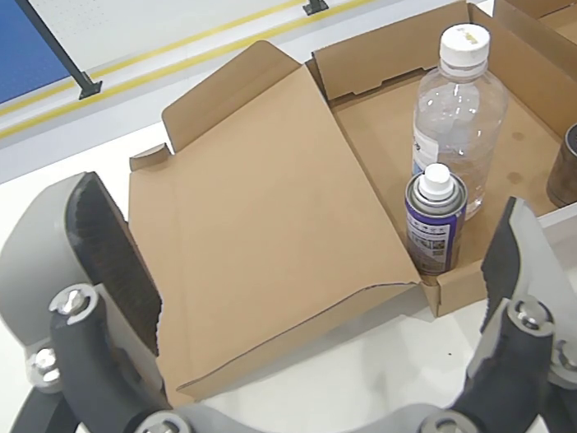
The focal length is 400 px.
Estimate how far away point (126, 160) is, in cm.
54.3
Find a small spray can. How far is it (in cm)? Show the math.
Pixel: (436, 196)
Opposite edges: (407, 218), (463, 218)
Size in pixels = 463 − 407 = 56 px
Real size ≈ 4.0 cm
Distance = focal length × real size ÷ size in pixels = 400 × 4.0 ÷ 56 = 28.6 cm
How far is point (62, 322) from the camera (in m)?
0.073
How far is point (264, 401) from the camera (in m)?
0.312
